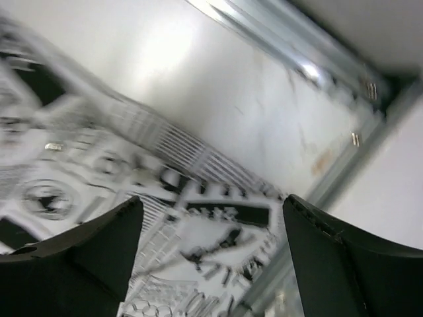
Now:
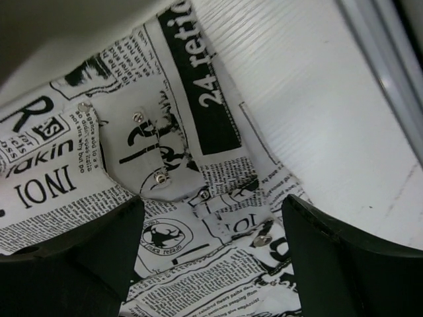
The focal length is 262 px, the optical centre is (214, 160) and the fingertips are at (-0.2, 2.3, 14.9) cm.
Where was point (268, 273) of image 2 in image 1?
[171, 207]
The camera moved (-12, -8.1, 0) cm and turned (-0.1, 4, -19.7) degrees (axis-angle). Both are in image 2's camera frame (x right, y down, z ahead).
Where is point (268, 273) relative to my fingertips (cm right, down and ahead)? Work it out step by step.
Match in image 1: (171, 207)
Lens distortion: small
With the camera's turn undone = (171, 207) rotated by (0.1, -4, 19.7) degrees = (139, 187)
Parallax in x = 139 - 268 = -129 px
Pixels from centre = 139 - 214 = -75 px
Depth = (focal length * move right - pixels from centre * move ahead) / parallax = (262 * (-12) - (-75) * 0) / (-129) = (-3144 - 0) / (-129) = -3144 / (-129) = 24.4 cm
Right of the camera = (x - centre x) * depth / focal length = (268 - 214) * 24.4 / 262 = 5.0 cm
Down from the camera = (y - centre y) * depth / focal length = (273 - 160) * 24.4 / 262 = 10.5 cm
From the fingertips = (right, down, depth) - fingertips = (5.0, 10.5, 24.4) - (-0.2, 2.3, 14.9) = (5.2, 8.2, 9.5) cm
Between the fingers? no
